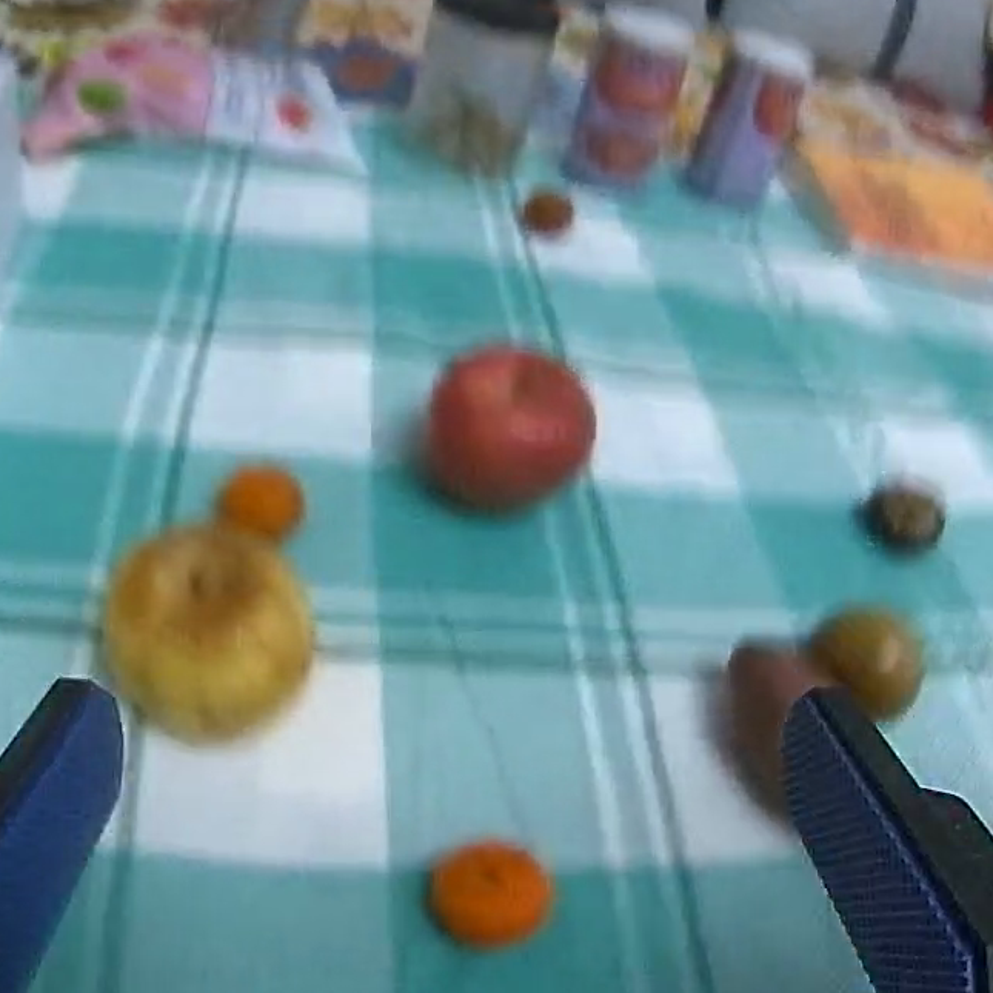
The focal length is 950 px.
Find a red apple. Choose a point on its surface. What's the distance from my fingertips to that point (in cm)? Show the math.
Where the fingertips would meet: pixel (443, 683), depth: about 13.1 cm
Red apple: pixel (511, 427), depth: about 35.6 cm
Forward = object depth - fingertip depth = 35.6 - 13.1 = 22.5 cm
Right of the fingertips: about 2.5 cm
Down from the fingertips: about -3.8 cm
Total distance = sqrt(forward^2 + right^2 + down^2) = sqrt(22.5^2 + 2.5^2 + (-3.8)^2) = 23.0 cm
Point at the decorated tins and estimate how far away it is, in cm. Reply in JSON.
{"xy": [627, 94], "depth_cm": 59.1}
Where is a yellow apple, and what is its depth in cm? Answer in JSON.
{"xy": [211, 631], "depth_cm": 26.1}
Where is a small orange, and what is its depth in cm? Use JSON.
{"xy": [260, 498], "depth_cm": 34.2}
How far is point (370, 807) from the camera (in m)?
0.28
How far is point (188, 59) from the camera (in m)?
0.58
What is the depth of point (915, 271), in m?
0.65
